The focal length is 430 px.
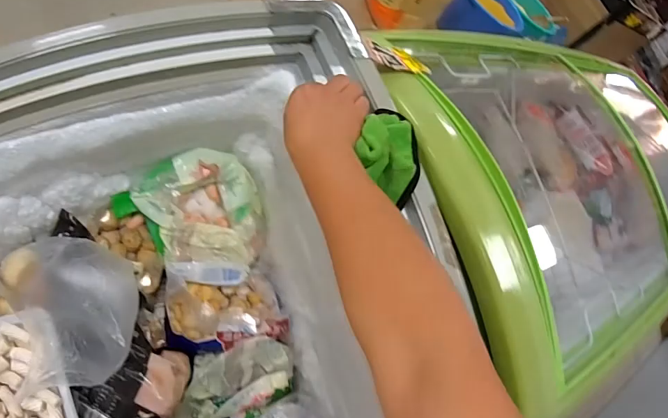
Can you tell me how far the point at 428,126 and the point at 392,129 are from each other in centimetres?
7.6

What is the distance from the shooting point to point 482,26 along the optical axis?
1.781m

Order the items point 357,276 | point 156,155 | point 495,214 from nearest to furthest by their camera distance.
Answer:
point 357,276
point 495,214
point 156,155

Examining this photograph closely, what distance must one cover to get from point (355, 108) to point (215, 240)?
32.6 centimetres

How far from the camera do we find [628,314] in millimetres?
591

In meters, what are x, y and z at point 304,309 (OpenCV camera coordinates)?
(-0.049, 0.165, 0.693)

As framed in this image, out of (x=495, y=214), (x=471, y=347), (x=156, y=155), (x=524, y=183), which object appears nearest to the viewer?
(x=471, y=347)

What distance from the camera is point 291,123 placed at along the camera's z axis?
43.3 cm

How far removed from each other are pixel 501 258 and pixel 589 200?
67.6 centimetres

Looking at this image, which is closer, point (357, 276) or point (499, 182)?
point (357, 276)

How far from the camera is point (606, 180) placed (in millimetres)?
971

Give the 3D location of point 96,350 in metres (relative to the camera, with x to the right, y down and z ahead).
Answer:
(-0.275, 0.158, 0.422)

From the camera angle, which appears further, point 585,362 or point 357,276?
point 585,362

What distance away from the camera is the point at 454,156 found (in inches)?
20.18

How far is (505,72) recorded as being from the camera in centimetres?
79.7

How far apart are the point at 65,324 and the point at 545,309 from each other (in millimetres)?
565

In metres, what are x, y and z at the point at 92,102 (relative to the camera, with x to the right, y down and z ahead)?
(-0.271, -0.137, 0.433)

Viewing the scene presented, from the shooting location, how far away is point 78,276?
1.568 ft

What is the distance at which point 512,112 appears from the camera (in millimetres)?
838

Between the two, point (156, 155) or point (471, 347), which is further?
point (156, 155)

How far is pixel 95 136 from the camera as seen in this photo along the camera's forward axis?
18.35 inches

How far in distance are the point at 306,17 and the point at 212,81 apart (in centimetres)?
15.1

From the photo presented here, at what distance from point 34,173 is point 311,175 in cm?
35.9
